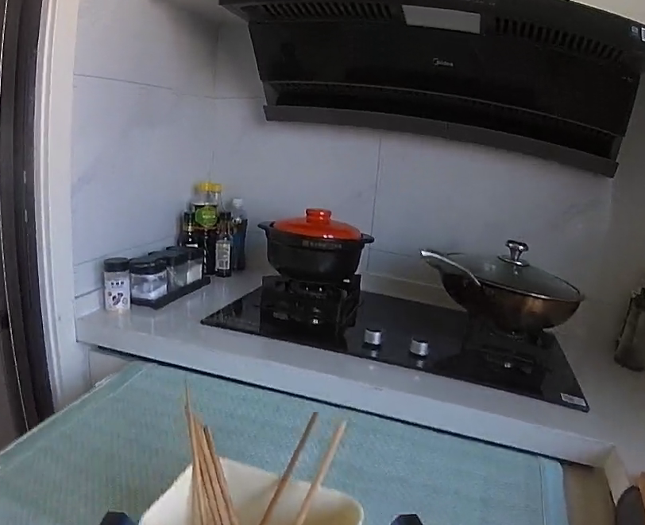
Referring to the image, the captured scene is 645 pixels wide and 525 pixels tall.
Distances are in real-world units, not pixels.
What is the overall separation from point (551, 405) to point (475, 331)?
23.0cm

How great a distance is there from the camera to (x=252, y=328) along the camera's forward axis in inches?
36.20

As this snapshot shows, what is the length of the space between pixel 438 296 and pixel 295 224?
452 millimetres

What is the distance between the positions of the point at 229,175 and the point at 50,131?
63.6 centimetres

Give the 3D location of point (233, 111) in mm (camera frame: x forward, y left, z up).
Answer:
(1342, 236, 440)

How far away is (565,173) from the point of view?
3.712ft

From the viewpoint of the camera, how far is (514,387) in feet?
2.62

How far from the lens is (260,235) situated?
137.6 centimetres

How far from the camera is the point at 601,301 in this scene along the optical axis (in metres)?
1.14

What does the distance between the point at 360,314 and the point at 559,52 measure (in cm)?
74.9

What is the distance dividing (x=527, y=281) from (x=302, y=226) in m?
0.46

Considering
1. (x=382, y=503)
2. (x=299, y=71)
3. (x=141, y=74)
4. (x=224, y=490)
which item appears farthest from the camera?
(x=299, y=71)

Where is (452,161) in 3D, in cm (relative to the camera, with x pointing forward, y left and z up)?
(121.1, -33.1, 26.8)

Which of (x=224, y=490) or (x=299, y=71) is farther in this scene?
(x=299, y=71)

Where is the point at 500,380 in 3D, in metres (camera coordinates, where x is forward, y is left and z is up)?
(0.814, -0.322, -0.193)

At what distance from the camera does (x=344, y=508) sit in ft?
1.23

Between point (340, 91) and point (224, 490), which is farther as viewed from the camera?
point (340, 91)

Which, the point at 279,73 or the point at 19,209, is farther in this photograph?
the point at 279,73

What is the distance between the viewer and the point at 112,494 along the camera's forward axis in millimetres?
497

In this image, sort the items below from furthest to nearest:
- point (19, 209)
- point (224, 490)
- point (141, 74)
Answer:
1. point (141, 74)
2. point (19, 209)
3. point (224, 490)

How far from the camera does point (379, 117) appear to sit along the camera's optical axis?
3.784 ft

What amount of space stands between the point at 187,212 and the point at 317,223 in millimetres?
416

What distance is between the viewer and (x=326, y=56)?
1.08 metres
